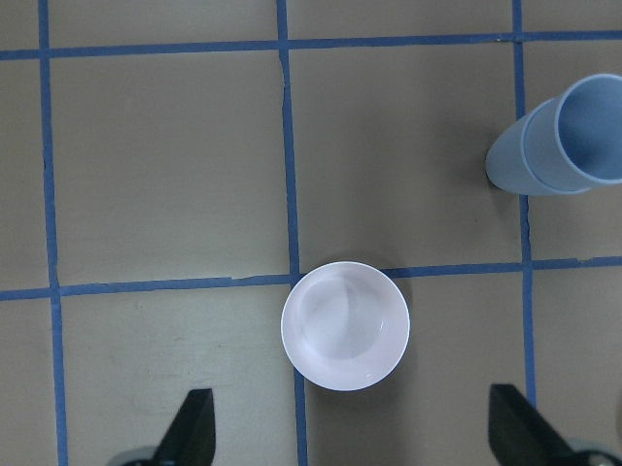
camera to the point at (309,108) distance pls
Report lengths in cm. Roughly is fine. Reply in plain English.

In camera coordinates, the point at (309,108) has a depth of 46 cm.

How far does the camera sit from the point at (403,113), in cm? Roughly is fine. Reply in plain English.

Seen from the camera, the point at (403,113) lies at a depth of 46 cm.

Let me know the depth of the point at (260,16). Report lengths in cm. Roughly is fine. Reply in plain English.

From the lens, the point at (260,16) is about 45 cm away.

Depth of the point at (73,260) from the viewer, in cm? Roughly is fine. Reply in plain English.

The point at (73,260) lies at roughly 45 cm from the camera.

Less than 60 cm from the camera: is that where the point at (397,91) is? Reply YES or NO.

YES.

